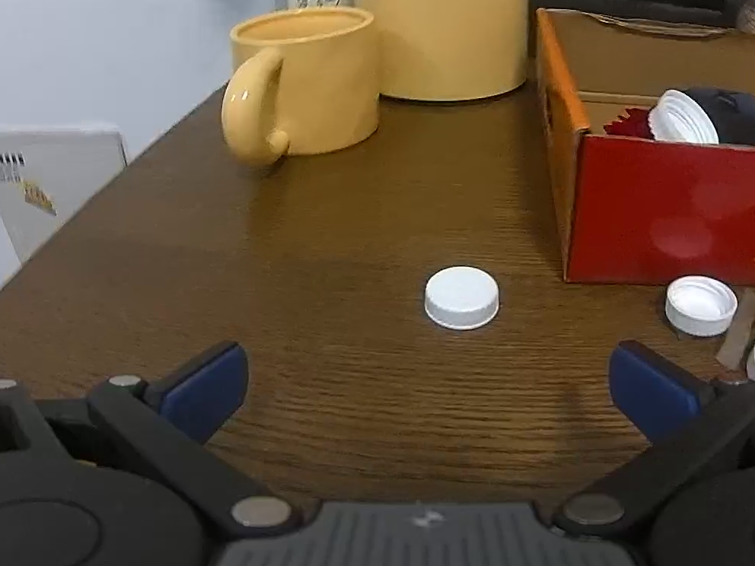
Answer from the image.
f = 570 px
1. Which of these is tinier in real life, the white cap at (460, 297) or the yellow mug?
the white cap
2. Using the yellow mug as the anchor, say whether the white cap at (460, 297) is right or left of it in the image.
right
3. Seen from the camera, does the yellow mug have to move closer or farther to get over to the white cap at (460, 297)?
closer
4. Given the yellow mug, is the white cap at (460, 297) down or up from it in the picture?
down
